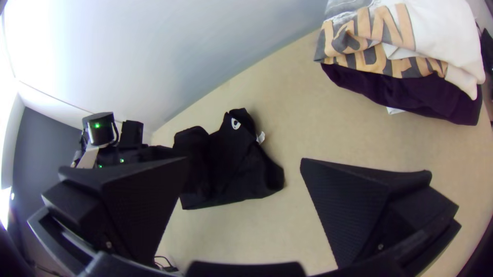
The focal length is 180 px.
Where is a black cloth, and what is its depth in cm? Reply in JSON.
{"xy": [235, 174], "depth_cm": 39.8}
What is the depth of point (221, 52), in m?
0.59
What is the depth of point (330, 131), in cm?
29.9
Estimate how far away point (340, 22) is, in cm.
19.1
